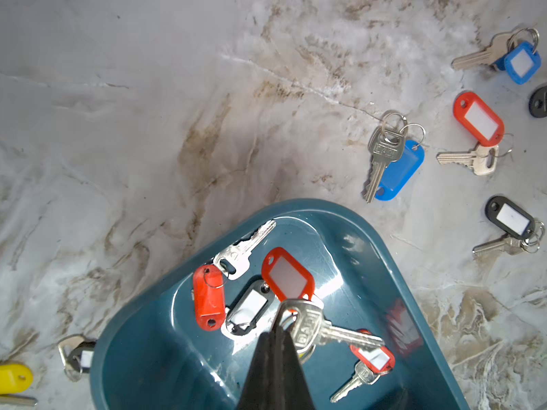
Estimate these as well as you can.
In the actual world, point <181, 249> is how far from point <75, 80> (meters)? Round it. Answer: ~0.12 m.
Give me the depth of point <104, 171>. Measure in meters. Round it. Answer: ~0.15 m.
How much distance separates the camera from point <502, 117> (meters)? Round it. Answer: ~0.18 m.
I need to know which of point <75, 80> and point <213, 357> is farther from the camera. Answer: Point <213, 357>.
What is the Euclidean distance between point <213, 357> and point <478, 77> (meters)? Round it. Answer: ~0.28 m.
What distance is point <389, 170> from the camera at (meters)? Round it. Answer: ~0.17 m.
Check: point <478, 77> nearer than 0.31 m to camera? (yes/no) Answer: Yes.
